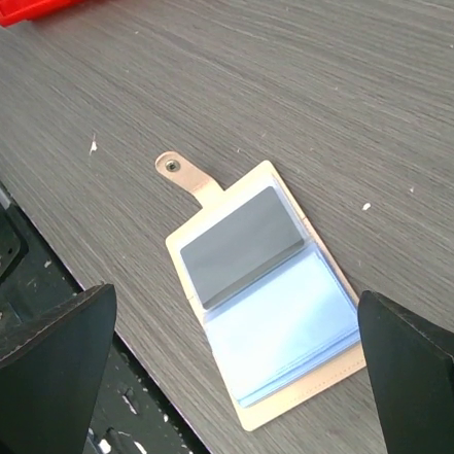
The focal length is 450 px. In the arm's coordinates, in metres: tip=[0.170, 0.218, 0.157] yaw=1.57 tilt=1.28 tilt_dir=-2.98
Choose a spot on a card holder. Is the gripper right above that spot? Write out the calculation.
Card holder: pixel (270, 295)
Where the gripper would land: (344, 348)
Error right in the picture ≈ -0.045 m
Error up in the picture ≈ 0.036 m
Picture right, in the arm's axes = (cos(yaw), sin(yaw)) = (cos(1.57), sin(1.57)) = (0.001, 1.000)
Picture up, in the arm's axes = (-sin(yaw), cos(yaw)) = (-1.000, 0.001)
Move = error right × picture right + error up × picture up = -0.045 × (0.001, 1.000) + 0.036 × (-1.000, 0.001) = (-0.036, -0.045) m
New position = tip + move = (0.170, 0.218) + (-0.036, -0.045) = (0.134, 0.173) m
Length of the move = √((-0.036)² + (-0.045)²) = 0.058 m
Lined up (within 0.02 m)? 0.058 ≥ 0.02, so no
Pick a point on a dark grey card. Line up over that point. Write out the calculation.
Dark grey card: pixel (249, 242)
Where the gripper would land: (344, 348)
Error right in the picture ≈ -0.060 m
Error up in the picture ≈ 0.076 m
Picture right, in the arm's axes = (cos(yaw), sin(yaw)) = (cos(1.57), sin(1.57)) = (0.001, 1.000)
Picture up, in the arm's axes = (-sin(yaw), cos(yaw)) = (-1.000, 0.001)
Move = error right × picture right + error up × picture up = -0.060 × (0.001, 1.000) + 0.076 × (-1.000, 0.001) = (-0.076, -0.060) m
New position = tip + move = (0.170, 0.218) + (-0.076, -0.060) = (0.094, 0.158) m
Length of the move = √((-0.076)² + (-0.060)²) = 0.097 m
Already lined up (within 0.02 m)? 0.097 ≥ 0.02, so no
